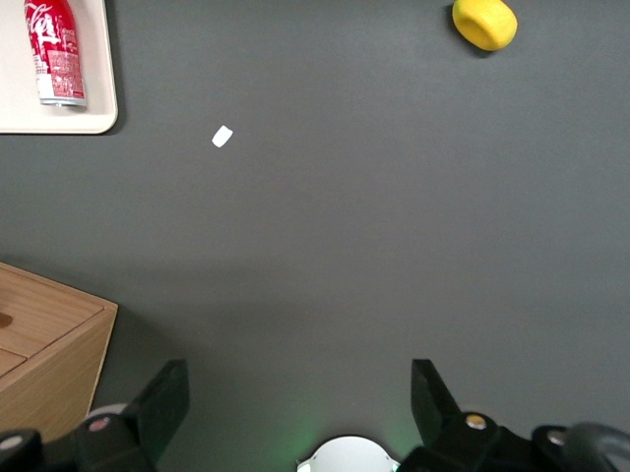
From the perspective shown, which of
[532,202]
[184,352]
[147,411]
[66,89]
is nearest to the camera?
[147,411]

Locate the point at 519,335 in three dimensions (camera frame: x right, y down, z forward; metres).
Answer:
(0.320, 0.159, 0.604)

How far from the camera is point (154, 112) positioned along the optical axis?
1.743 ft

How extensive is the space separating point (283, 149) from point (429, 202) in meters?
0.224

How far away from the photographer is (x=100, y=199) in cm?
56.2

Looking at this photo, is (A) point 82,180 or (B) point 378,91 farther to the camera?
(A) point 82,180

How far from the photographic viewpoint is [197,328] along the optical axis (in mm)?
609

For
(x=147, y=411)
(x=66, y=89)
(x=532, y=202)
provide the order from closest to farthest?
(x=147, y=411), (x=66, y=89), (x=532, y=202)

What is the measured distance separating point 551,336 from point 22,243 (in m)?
0.846

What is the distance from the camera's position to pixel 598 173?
1.778 feet

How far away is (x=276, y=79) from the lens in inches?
20.41

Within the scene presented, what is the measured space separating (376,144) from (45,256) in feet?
1.752

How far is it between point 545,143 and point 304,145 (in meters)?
0.342

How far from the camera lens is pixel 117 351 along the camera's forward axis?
62.2 centimetres

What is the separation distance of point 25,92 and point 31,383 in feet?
1.291

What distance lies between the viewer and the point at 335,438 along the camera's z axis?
65.3 cm

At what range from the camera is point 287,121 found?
0.531 meters

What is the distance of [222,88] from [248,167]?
0.372 feet

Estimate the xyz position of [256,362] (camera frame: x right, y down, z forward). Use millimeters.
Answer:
(-103, 207, 621)

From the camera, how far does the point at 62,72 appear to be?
0.483 meters

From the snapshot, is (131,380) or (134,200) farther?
(131,380)

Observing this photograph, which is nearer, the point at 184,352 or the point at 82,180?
the point at 82,180

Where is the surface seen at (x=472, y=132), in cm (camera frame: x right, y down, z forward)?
(21.5, -14.7, 53.1)
